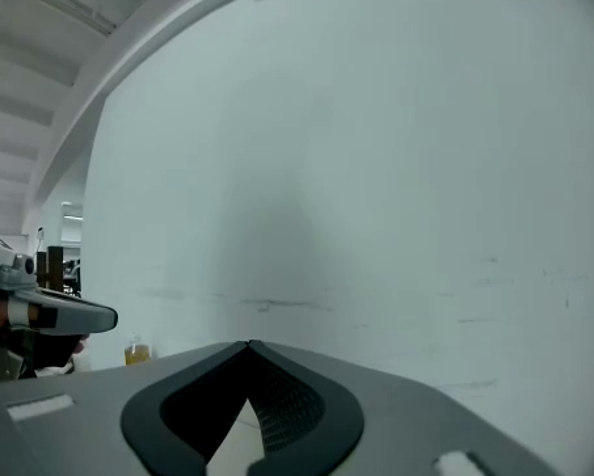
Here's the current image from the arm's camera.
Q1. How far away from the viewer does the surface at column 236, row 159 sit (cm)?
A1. 38.8cm, roughly.

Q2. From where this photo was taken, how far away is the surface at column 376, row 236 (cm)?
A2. It's 31.0cm away.

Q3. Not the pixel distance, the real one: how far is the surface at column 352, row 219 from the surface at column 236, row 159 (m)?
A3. That's roughly 0.260m.

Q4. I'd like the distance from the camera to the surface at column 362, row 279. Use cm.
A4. The camera is 30.9cm from the surface at column 362, row 279.

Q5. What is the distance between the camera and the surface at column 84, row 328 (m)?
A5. Depth: 0.108m.

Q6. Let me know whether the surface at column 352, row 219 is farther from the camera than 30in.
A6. no

